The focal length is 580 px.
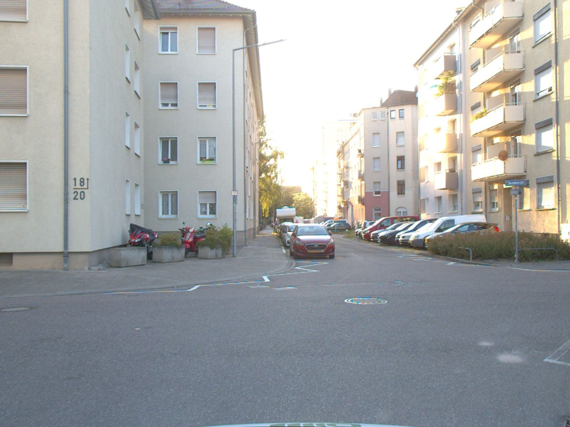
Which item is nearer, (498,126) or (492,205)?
(498,126)

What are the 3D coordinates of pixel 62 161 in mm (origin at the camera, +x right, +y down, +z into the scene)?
(-6790, -1508, 17516)

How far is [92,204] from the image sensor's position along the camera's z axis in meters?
17.7

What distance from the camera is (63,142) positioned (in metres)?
17.5

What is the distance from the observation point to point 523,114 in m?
32.3

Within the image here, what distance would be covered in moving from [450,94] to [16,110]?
33631mm

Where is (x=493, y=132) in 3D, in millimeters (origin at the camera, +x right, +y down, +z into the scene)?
(12762, -4709, 35221)

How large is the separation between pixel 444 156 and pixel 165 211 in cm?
2385

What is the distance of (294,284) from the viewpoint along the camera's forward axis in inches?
619

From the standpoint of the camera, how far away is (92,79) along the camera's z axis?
17.9 meters

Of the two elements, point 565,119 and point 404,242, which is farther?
point 404,242

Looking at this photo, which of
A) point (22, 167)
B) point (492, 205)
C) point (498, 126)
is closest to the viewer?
point (22, 167)

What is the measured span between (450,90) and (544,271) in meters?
27.6

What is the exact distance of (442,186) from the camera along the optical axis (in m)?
44.1

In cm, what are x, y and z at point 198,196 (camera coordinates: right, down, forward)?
(-516, -96, 3432)

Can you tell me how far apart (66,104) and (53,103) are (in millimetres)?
413

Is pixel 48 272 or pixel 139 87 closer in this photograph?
pixel 48 272

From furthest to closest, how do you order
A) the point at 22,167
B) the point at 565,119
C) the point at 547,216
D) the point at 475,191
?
the point at 475,191
the point at 547,216
the point at 565,119
the point at 22,167

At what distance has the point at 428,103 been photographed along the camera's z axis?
2005 inches

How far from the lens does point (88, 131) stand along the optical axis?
17.6 m

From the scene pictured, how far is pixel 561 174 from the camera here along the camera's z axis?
93.1 ft

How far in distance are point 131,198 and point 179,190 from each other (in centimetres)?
894

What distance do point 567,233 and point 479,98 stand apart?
48.0 feet
